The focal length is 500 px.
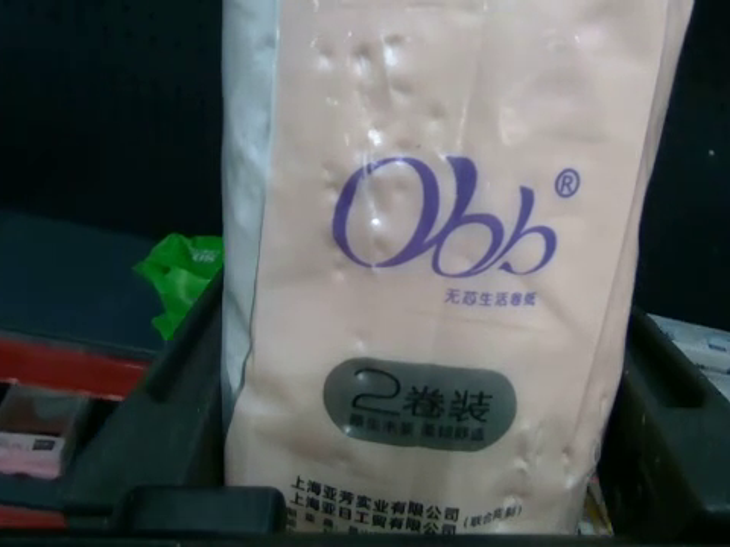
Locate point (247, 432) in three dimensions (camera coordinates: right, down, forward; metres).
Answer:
(-0.019, 0.026, 0.080)

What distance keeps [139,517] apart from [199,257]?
1.032 feet

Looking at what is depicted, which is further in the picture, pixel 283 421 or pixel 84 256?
pixel 84 256

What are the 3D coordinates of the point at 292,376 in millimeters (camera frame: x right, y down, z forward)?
(-11, 16, 77)

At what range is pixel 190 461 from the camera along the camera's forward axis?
0.242 ft

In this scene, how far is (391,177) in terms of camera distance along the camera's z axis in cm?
6.9

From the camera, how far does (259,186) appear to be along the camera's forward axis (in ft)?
0.237

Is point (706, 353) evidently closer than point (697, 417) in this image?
No

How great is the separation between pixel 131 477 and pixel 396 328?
43 millimetres

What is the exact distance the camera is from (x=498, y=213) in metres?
0.071

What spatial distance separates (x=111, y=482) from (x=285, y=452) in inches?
0.98

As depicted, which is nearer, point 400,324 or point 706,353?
point 400,324

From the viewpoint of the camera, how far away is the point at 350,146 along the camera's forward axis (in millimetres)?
69

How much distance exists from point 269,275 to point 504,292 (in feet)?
0.114

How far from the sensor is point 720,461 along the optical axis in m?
0.070

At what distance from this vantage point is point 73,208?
526 millimetres

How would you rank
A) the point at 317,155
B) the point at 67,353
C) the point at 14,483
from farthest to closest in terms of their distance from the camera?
the point at 14,483 → the point at 67,353 → the point at 317,155

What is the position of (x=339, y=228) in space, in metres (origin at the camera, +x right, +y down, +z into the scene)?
(-0.003, -0.006, 0.072)

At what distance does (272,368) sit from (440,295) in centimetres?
2.8

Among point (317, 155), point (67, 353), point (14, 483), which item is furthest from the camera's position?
point (14, 483)

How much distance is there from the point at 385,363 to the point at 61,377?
427mm

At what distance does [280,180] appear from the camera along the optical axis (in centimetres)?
7.1

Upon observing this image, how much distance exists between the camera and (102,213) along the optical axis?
1.749 ft
